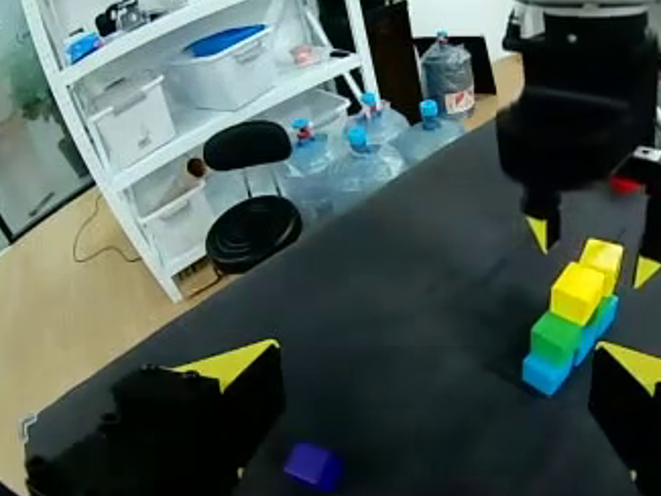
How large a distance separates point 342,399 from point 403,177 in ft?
1.072

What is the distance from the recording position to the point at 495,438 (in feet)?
0.956

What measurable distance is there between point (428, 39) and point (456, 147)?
1.767m

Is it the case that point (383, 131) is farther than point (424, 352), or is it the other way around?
point (383, 131)

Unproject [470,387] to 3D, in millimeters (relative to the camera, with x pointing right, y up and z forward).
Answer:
(111, -119, 331)

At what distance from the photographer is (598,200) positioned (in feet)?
1.420

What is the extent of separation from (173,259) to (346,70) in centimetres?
101.5

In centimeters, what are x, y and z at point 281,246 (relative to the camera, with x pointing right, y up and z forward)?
(-13.9, 0.1, 121.0)

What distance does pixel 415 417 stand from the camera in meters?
0.328

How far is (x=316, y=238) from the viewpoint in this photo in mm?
531

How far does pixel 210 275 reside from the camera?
174.1cm

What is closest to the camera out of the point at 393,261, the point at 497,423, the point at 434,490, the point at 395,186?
the point at 434,490

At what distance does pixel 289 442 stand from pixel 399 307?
0.555ft

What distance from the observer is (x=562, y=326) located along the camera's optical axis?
0.276 metres

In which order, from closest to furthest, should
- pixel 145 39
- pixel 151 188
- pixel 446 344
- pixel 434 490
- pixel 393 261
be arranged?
pixel 434 490 < pixel 446 344 < pixel 393 261 < pixel 145 39 < pixel 151 188

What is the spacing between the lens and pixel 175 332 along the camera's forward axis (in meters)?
0.476

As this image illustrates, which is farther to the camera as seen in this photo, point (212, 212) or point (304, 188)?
point (212, 212)

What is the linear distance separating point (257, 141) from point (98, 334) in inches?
46.28

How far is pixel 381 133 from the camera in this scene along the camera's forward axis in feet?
4.753

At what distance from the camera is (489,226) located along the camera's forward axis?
0.459m

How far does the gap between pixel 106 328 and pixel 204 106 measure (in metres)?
1.043

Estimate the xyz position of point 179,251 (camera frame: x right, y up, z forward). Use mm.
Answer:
(-599, -25, 1627)
